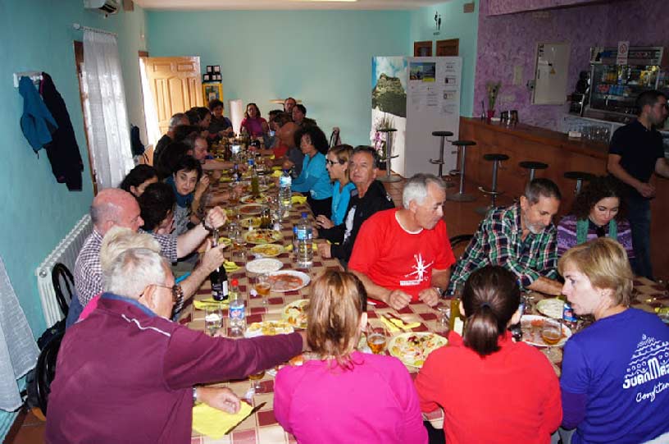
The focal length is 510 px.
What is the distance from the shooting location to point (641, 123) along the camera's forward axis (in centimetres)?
442

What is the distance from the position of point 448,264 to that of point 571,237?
0.88 metres

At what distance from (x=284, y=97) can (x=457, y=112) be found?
4006 mm

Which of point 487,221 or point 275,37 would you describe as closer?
point 487,221

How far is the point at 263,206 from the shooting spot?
14.6ft

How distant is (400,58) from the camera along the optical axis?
9477 millimetres

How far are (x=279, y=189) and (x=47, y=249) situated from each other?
6.54 feet

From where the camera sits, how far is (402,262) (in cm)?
298

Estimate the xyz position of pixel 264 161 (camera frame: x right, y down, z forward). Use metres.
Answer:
(-0.94, -0.81, 6.78)

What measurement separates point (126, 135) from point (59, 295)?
378cm

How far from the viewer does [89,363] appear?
1.54 m

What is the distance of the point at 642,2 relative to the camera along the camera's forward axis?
26.6ft

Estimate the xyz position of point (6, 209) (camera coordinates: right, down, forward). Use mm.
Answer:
(-2018, -76, 3121)

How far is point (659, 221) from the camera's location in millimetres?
5148

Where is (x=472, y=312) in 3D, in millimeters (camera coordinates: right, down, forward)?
(467, 305, 1713)

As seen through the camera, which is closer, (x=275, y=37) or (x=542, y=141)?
(x=542, y=141)

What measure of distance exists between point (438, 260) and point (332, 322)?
5.56 ft

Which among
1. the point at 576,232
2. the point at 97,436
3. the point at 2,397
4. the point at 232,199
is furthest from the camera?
the point at 232,199

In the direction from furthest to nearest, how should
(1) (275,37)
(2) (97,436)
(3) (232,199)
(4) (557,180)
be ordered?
(1) (275,37)
(4) (557,180)
(3) (232,199)
(2) (97,436)

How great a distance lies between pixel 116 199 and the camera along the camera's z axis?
2.74 meters

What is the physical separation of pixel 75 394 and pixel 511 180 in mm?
7451

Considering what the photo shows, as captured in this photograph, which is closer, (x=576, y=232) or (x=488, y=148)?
(x=576, y=232)

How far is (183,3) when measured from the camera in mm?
8922
